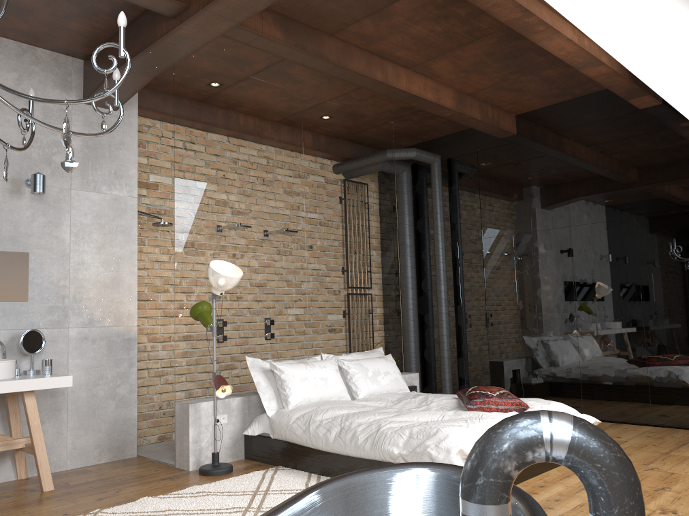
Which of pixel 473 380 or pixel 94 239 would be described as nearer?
pixel 94 239

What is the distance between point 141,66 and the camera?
15.1ft

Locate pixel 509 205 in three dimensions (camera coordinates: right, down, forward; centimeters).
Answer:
(189, -60, 690)

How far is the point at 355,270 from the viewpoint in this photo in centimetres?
633

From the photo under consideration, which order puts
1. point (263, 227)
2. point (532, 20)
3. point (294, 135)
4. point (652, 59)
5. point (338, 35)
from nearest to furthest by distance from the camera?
1. point (652, 59)
2. point (532, 20)
3. point (338, 35)
4. point (263, 227)
5. point (294, 135)

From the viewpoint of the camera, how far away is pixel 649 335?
18.9 ft

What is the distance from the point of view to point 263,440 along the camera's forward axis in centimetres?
472

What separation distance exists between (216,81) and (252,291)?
1872mm

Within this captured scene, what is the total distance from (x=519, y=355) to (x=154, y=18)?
4958 millimetres

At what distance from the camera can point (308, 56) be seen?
15.4ft

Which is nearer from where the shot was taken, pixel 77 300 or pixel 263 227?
pixel 77 300

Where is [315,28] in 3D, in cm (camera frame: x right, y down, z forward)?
(-23, -179, 471)

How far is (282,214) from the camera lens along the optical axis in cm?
570

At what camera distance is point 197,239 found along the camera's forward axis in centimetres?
502

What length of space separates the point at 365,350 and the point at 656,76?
5.43 meters

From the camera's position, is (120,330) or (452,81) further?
(452,81)

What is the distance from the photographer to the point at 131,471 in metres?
4.59

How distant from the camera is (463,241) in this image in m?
7.32

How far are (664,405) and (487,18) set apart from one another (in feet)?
12.7

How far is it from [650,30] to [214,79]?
185 inches

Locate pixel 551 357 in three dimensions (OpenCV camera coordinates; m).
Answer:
(2.22, 1.07, 6.45)

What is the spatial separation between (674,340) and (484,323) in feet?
6.66

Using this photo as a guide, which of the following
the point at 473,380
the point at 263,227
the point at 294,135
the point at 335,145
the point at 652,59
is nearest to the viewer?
the point at 652,59
